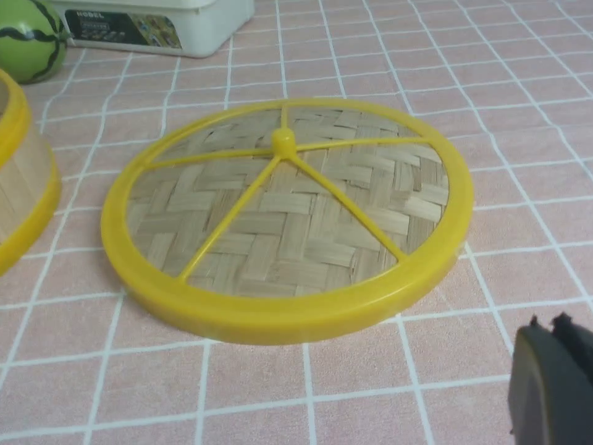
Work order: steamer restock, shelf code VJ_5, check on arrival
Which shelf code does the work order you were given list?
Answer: VJ_5
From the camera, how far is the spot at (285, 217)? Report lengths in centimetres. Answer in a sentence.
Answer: That's 32.0 cm.
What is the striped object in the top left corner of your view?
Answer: A green watermelon, possibly a toy
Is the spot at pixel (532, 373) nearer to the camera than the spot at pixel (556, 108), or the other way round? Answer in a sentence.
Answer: Pretty sure it's the spot at pixel (532, 373).
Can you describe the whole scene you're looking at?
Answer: A round woven piece with a bright rim and a central knob lies on a pinkish surface marked with a pale grid. Part of a similar-looking woven container shows at the left edge, with a striped green round object and a pale plastic container behind it. A dark gripper tip pokes in at the lower right.
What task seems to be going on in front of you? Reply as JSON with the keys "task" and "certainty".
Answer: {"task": "possibly handling the round woven piece with the raised knob, perhaps to place it on a container", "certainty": "low"}
